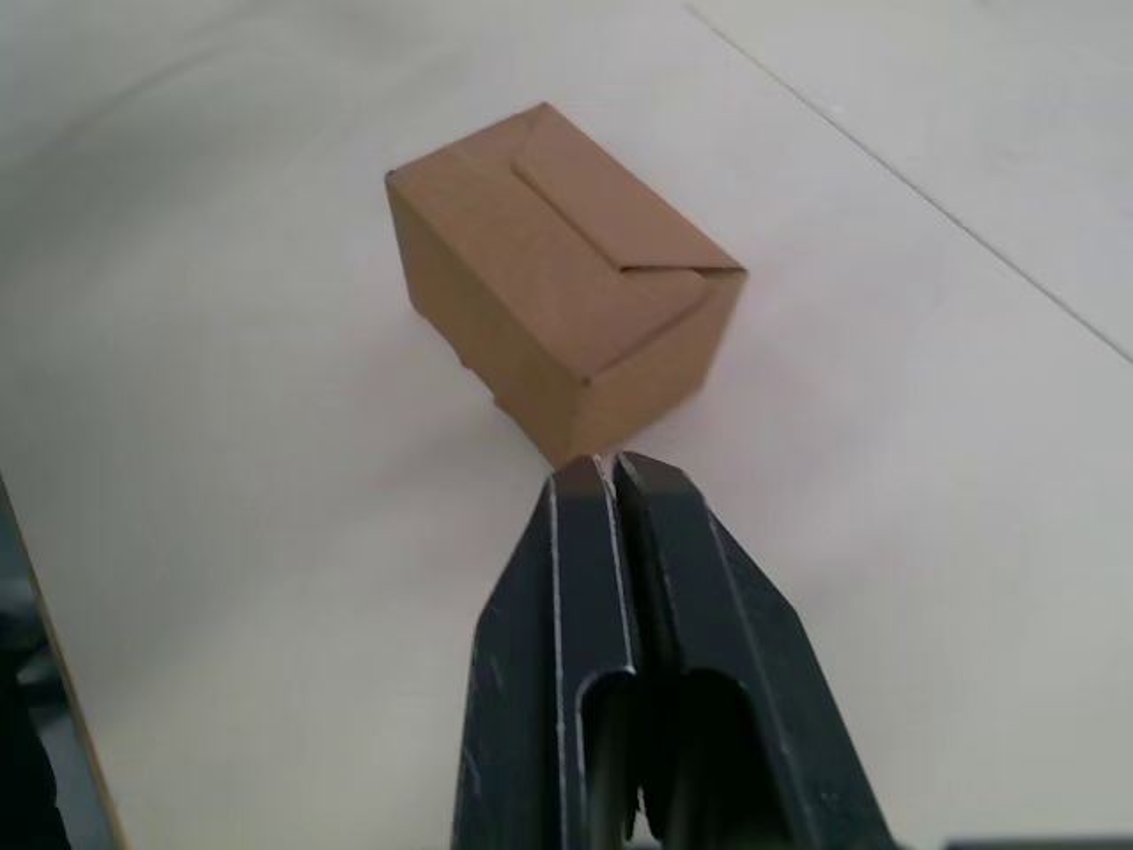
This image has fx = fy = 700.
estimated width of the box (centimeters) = 11
